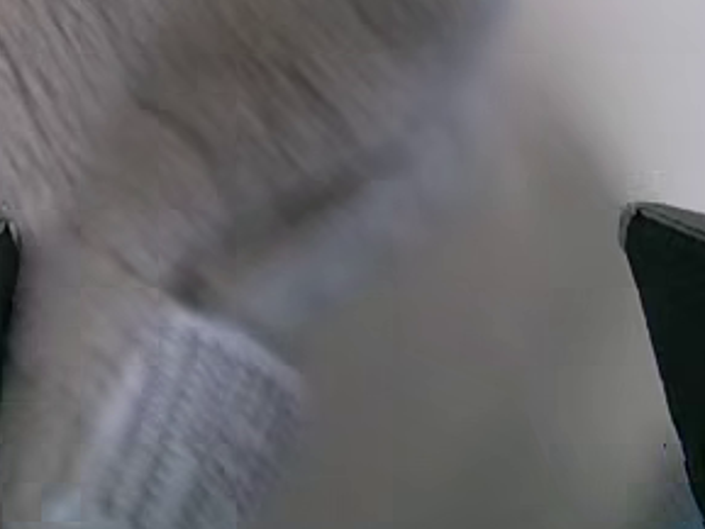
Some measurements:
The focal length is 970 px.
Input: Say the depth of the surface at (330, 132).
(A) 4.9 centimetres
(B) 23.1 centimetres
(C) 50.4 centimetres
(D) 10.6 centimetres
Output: (D) 10.6 centimetres
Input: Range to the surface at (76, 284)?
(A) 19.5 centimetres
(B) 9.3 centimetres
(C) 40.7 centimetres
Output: (B) 9.3 centimetres
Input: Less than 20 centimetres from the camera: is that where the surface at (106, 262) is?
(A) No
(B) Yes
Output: (B) Yes
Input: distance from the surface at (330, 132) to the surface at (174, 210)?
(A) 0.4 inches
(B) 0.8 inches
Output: (B) 0.8 inches
